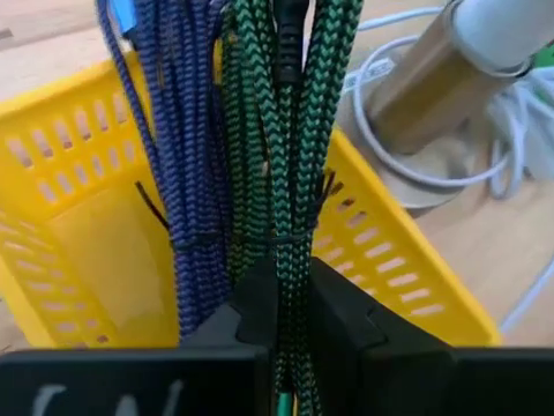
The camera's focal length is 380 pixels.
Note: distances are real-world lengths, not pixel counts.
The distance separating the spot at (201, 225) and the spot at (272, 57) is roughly 0.049 meters.
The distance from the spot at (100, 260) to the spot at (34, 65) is 0.101 meters.
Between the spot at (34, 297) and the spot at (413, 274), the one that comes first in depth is the spot at (34, 297).
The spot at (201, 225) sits 0.107 meters from the camera.
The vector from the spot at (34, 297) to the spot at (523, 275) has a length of 0.238 meters.
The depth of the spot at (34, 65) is 0.171 meters.
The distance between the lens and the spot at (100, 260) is 0.151 meters.
